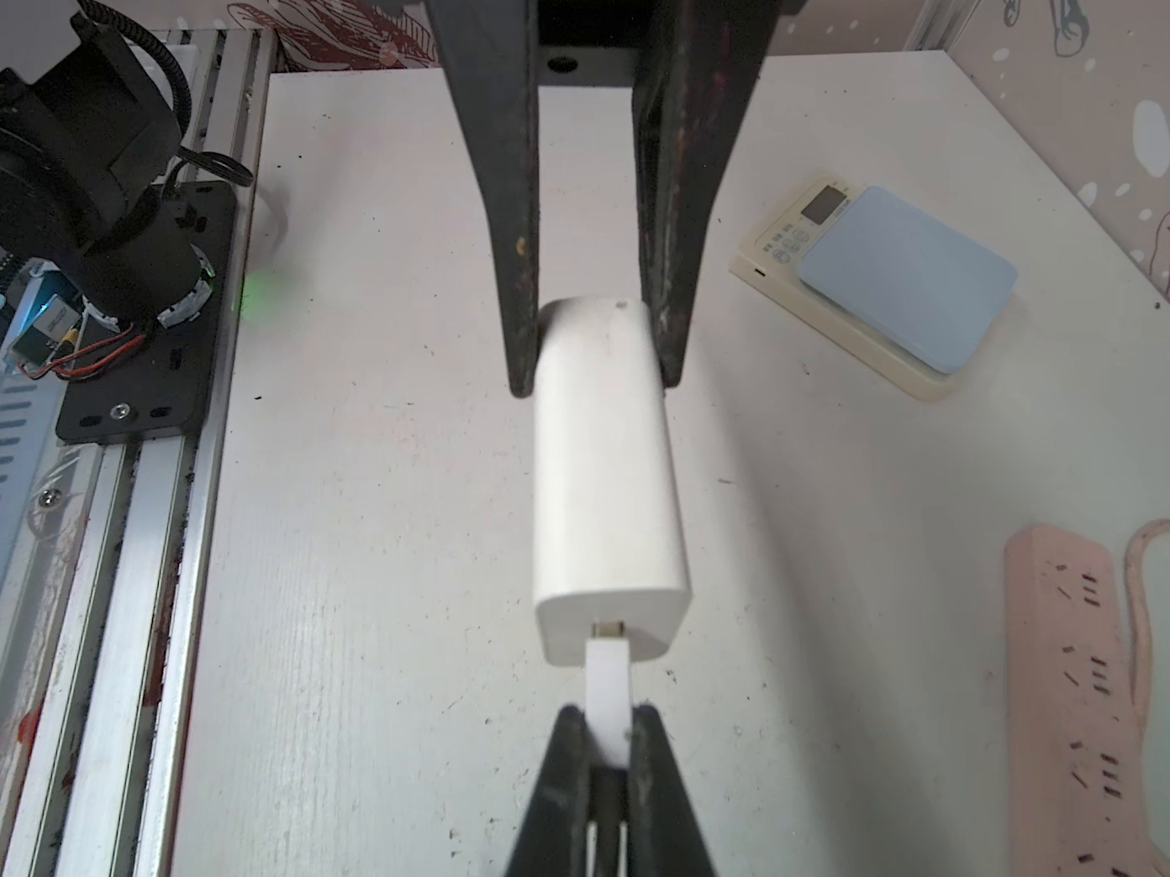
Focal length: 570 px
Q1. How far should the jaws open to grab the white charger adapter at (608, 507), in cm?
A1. Roughly 2.4 cm.

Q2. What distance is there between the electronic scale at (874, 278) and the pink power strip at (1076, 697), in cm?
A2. Roughly 25.4 cm.

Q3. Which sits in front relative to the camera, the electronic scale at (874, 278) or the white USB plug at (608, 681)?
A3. The white USB plug.

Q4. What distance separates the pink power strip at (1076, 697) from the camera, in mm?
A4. Roughly 273 mm.

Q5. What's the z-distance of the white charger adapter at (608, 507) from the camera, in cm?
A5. Roughly 9.3 cm.

